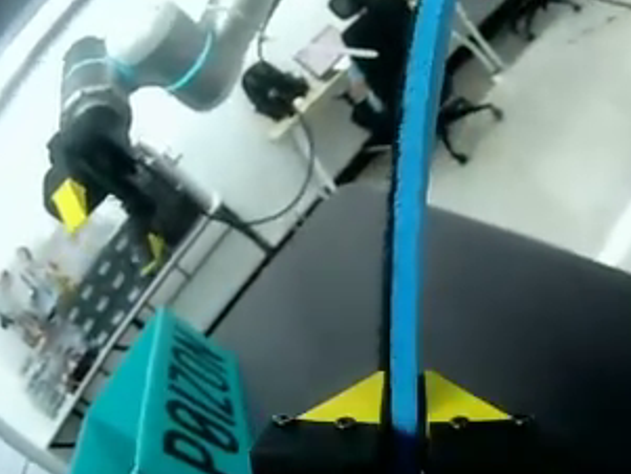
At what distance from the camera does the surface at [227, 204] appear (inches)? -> 123.7 in
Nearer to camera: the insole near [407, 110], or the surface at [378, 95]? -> The insole near [407, 110]
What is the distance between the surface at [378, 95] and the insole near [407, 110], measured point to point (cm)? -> 219.2 cm
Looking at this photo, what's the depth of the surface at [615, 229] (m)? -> 1.153 m
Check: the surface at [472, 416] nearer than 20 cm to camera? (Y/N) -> Y
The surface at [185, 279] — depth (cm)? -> 323.2 cm
